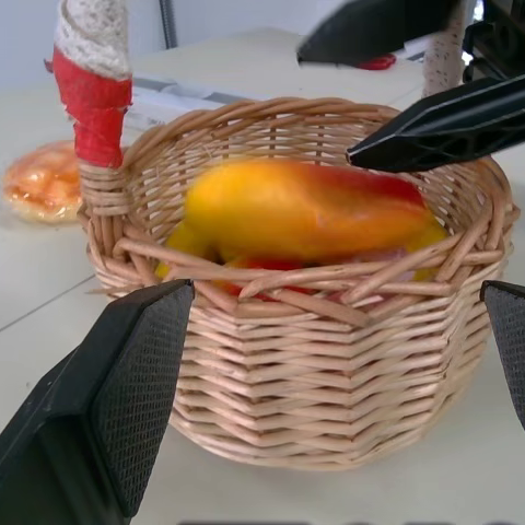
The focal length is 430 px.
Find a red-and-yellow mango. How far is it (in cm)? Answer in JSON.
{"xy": [299, 209], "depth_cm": 20.0}
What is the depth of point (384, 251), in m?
0.212
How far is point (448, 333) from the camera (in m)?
0.159
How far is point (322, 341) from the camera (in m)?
0.140
